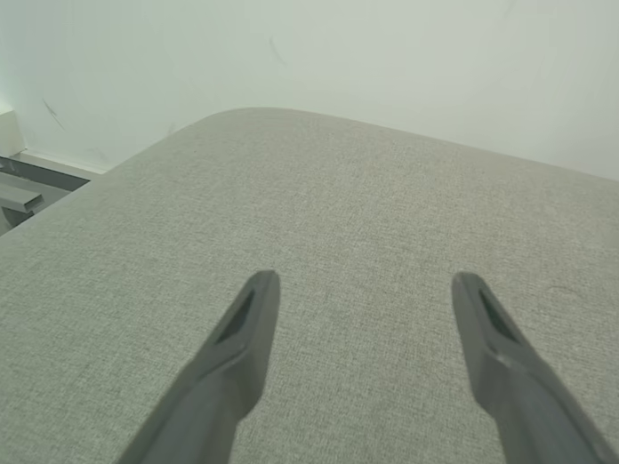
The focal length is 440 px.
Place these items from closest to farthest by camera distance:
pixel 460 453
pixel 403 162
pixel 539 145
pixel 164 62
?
pixel 460 453, pixel 403 162, pixel 539 145, pixel 164 62

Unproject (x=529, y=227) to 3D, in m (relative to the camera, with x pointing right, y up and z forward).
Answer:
(0.162, 0.004, 0.306)

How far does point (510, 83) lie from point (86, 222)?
21.26 inches

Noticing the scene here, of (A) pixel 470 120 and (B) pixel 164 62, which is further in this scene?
(B) pixel 164 62

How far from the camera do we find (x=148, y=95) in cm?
78.2

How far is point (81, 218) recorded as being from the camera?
32.0cm

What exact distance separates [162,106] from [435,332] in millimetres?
696

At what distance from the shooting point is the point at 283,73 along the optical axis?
0.683 metres

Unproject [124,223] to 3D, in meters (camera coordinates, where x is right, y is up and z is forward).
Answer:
(-0.127, 0.005, 0.312)

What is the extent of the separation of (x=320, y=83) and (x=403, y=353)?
0.537 m

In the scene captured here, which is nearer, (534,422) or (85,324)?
(534,422)

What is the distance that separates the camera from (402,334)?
225 mm

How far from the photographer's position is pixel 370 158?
397 mm

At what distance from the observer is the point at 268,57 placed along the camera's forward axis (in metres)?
0.679

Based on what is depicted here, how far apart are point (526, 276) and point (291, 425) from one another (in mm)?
171

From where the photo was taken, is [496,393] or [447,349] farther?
[447,349]

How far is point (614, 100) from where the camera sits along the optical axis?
545mm

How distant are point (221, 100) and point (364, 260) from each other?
0.549m

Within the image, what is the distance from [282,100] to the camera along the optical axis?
27.71 inches

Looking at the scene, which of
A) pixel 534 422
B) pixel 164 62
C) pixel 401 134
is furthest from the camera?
pixel 164 62

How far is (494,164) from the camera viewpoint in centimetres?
40.5

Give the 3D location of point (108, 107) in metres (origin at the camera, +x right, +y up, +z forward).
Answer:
(-0.355, 0.221, 0.822)

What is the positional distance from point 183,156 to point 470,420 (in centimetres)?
32.3
